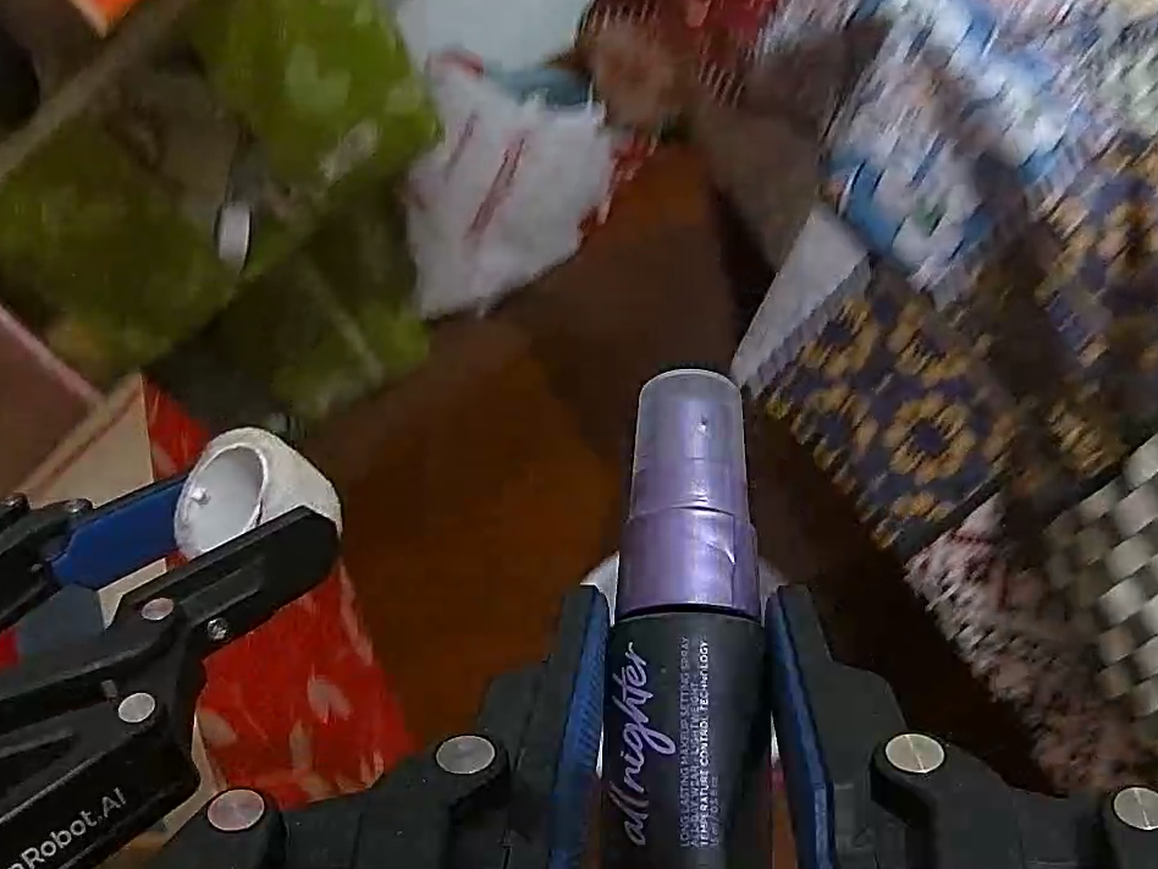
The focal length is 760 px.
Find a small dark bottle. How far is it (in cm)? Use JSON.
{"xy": [687, 718], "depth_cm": 9.9}
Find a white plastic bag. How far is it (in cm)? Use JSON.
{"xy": [503, 199], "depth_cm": 86.4}
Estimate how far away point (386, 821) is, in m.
0.065
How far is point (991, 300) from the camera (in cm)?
32.7
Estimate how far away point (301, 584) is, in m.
0.146
